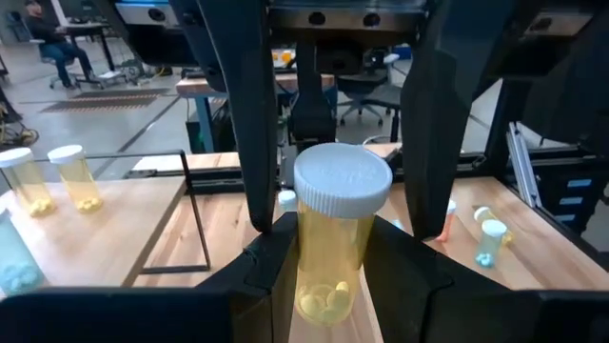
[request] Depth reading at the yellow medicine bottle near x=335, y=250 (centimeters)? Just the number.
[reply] 9.1
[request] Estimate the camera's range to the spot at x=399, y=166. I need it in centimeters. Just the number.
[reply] 59.2
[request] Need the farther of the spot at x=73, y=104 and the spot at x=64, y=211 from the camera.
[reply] spot at x=73, y=104
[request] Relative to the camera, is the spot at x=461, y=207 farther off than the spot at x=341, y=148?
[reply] yes
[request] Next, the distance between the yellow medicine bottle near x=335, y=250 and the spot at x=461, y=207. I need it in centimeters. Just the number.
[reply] 49.9
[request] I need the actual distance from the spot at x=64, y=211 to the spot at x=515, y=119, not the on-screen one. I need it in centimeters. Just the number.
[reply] 66.6
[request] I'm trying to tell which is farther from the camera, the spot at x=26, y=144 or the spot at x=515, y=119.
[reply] spot at x=26, y=144
